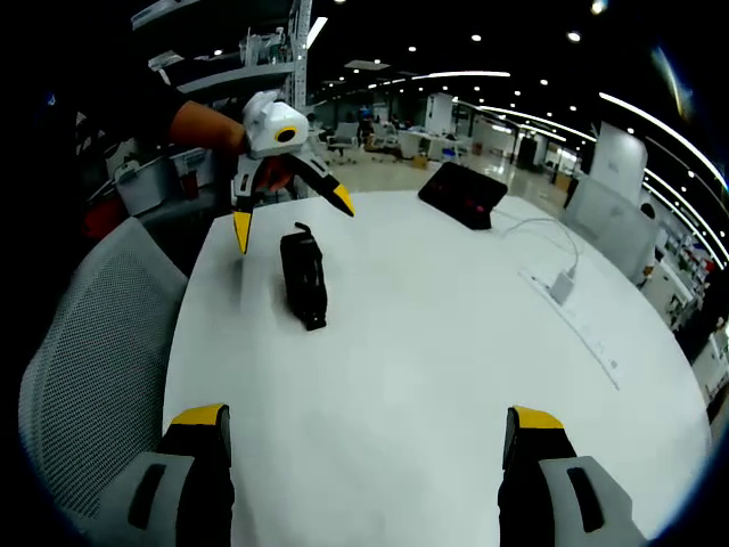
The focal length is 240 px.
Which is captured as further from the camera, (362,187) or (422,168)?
(422,168)

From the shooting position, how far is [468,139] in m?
4.165

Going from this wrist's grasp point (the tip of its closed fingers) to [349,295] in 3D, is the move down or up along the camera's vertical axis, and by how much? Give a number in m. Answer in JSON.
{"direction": "up", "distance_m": 0.054}

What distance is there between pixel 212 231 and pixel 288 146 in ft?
1.047

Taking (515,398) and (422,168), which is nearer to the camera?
(515,398)

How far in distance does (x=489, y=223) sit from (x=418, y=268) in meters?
0.271

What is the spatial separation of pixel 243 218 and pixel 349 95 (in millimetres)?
6113

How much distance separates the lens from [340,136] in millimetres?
3830

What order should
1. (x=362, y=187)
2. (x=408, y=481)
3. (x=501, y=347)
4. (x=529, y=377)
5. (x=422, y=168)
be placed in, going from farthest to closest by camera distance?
(x=422, y=168)
(x=362, y=187)
(x=501, y=347)
(x=529, y=377)
(x=408, y=481)

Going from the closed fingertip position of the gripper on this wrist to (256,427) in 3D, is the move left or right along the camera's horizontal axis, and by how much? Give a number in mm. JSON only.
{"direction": "left", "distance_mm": 105}

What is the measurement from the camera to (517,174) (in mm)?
3835

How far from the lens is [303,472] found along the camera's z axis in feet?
0.504

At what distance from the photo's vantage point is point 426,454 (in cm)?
17.1

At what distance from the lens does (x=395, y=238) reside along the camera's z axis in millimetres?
431

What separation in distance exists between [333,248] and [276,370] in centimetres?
23.0

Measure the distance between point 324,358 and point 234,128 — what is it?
33.9 centimetres

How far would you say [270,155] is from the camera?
26.4 cm

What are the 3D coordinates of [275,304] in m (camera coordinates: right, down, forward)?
(-0.119, 0.019, 0.294)

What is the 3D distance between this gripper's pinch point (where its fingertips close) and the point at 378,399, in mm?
96

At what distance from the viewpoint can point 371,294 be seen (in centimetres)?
31.9

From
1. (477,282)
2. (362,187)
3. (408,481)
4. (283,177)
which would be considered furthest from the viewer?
(362,187)

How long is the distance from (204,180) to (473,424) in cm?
140.6

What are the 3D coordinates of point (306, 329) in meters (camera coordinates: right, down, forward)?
(-0.069, 0.046, 0.268)

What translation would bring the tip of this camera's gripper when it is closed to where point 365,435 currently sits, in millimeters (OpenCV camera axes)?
(-6, 66, 58)

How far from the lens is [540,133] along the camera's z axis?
3573mm

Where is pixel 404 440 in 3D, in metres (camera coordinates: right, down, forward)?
(0.033, 0.132, 0.181)

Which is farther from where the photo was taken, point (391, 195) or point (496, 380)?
point (391, 195)
